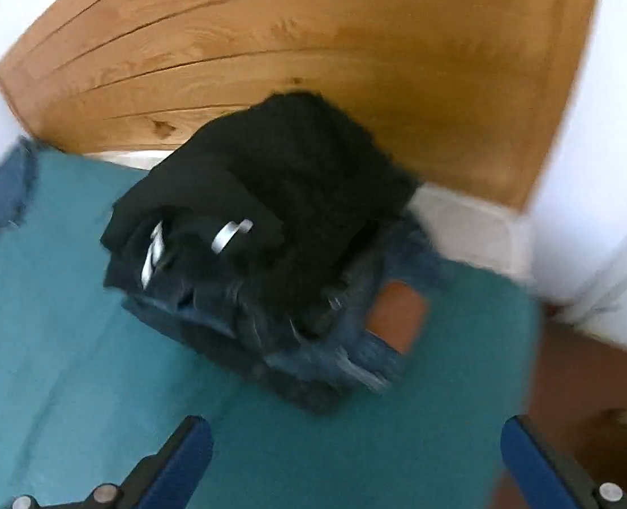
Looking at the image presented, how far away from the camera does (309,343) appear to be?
0.961 feet

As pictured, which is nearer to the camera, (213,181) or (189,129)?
(213,181)

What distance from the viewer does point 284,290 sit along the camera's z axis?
11.20 inches

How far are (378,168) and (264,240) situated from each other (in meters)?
0.153

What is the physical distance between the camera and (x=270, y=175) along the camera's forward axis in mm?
311

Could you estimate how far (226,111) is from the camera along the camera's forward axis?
54.9 centimetres

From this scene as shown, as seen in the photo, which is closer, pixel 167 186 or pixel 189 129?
pixel 167 186

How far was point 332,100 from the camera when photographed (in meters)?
0.456

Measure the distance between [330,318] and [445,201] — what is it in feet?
0.937

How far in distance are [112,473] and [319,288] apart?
0.347 metres

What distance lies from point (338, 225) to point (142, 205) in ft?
0.592

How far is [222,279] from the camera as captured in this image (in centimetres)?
28.1

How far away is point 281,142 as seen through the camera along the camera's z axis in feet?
1.061

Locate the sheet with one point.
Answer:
(46, 342)

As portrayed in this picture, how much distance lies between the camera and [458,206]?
47.0 cm

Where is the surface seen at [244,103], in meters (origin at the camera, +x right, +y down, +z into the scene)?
(-0.115, -0.246, 0.520)

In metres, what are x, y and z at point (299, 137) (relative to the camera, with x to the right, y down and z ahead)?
(-0.016, -0.115, 0.329)

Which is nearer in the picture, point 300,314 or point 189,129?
point 300,314
